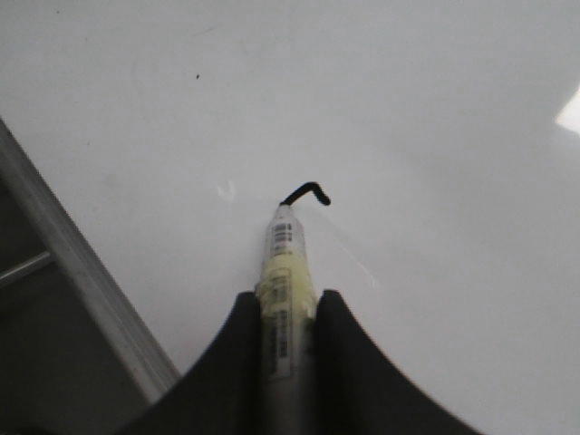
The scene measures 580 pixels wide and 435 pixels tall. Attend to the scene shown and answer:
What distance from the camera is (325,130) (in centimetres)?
22.0

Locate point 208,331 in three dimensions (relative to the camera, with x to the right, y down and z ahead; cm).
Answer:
(-3.6, 5.3, 19.1)

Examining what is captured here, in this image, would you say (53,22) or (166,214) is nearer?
(166,214)

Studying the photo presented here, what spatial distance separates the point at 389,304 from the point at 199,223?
0.092 metres

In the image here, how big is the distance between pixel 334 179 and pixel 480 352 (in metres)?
0.095

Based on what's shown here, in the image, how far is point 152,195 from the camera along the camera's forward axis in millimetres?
212

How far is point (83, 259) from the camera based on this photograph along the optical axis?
0.219 m

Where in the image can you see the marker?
(283, 262)

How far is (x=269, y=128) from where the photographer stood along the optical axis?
0.225 metres

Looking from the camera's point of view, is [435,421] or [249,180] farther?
[249,180]

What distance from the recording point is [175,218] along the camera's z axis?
0.681ft

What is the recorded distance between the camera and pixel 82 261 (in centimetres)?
21.9

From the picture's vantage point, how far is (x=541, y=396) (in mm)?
172

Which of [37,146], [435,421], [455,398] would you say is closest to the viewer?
[435,421]

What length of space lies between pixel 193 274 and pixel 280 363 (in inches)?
4.58

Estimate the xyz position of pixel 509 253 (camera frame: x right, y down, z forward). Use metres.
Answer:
(0.092, 0.019, 0.190)

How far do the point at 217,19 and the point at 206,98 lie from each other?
0.189 feet

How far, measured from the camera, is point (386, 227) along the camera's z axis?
198mm
